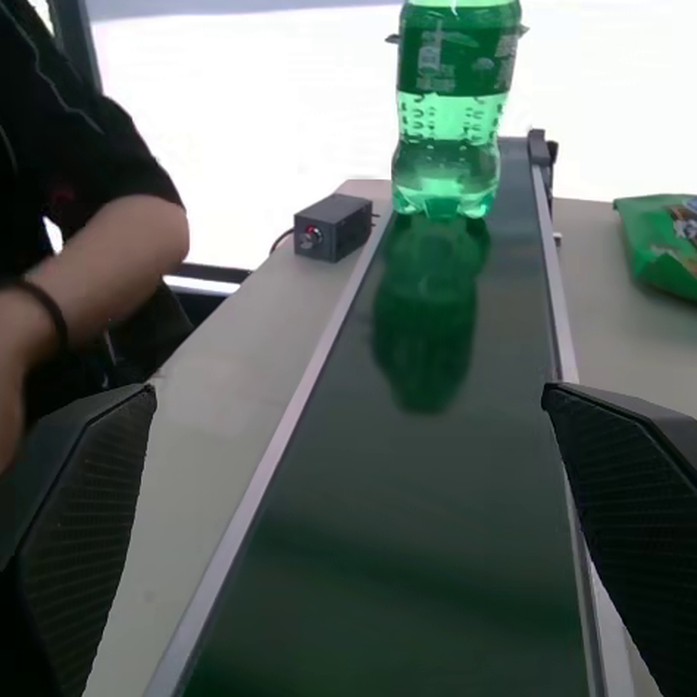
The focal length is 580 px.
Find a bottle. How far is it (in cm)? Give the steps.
Pixel: (456, 103)
Opposite edges: (397, 100), (504, 105)
Span in pixels = sqrt((504 - 397)^2 + (105 - 100)^2) = 107 px
Real span: about 6.0 cm
Distance from the camera = focal length * real span / span in pixels = 580 * 6.0 / 107 = 32.5 cm
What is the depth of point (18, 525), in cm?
6.0
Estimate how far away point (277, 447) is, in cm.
18.5
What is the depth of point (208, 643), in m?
0.131
